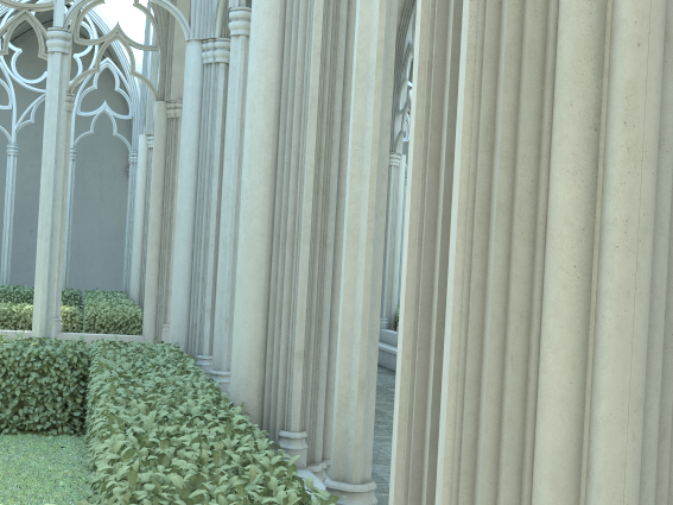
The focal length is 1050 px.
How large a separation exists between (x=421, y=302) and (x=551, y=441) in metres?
0.67

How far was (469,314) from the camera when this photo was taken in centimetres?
276

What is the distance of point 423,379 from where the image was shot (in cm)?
316

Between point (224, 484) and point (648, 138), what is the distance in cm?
237

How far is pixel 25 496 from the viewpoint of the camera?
23.8 feet

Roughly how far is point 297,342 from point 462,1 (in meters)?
3.45

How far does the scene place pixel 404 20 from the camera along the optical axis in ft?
67.0

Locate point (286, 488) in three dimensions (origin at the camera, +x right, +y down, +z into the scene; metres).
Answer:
(-0.21, 0.97, 4.33)

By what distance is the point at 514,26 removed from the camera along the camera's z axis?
108 inches

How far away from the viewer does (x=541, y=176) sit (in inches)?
106

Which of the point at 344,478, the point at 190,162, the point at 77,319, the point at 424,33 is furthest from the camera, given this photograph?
the point at 77,319

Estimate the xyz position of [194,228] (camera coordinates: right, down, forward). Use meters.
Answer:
(-1.49, -0.25, 10.93)

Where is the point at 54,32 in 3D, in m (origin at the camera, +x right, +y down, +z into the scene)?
(-2.88, -2.24, 10.62)

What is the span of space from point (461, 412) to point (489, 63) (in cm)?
91

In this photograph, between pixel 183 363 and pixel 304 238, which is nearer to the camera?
pixel 304 238

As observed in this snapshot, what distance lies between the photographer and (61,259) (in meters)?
15.2

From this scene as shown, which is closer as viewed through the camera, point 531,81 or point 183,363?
point 531,81

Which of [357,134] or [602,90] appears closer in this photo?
[602,90]

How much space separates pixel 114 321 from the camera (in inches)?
621

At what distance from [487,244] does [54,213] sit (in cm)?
858

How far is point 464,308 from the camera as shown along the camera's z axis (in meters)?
2.77

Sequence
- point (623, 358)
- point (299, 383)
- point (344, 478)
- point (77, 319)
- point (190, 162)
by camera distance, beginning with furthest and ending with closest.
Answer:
point (77, 319)
point (190, 162)
point (299, 383)
point (344, 478)
point (623, 358)

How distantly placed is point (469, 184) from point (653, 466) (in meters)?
0.85
